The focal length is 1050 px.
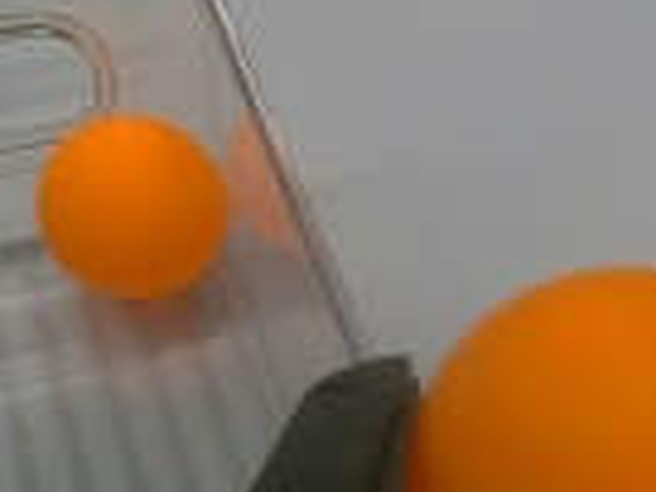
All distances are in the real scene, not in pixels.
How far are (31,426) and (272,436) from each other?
0.050 metres

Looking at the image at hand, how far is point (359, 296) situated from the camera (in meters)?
0.255

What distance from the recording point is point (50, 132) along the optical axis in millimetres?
249

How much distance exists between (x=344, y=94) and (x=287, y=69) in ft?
0.059

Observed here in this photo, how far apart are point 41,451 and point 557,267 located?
0.418ft

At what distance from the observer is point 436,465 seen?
81mm

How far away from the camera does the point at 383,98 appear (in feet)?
0.980

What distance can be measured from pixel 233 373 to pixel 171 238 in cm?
3.4

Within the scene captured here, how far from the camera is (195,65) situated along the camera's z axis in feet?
0.990

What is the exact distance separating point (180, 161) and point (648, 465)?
0.586 ft

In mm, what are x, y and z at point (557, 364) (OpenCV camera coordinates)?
(15, 8, 69)

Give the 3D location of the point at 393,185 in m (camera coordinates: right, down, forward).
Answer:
(0.018, -0.015, 0.278)

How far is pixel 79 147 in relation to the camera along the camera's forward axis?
0.231 metres

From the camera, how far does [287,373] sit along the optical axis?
241mm

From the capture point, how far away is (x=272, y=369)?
242mm

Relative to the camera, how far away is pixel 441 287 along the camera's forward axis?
0.257 metres

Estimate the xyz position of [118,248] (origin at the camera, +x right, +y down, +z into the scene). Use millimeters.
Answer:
(-43, 1, 231)
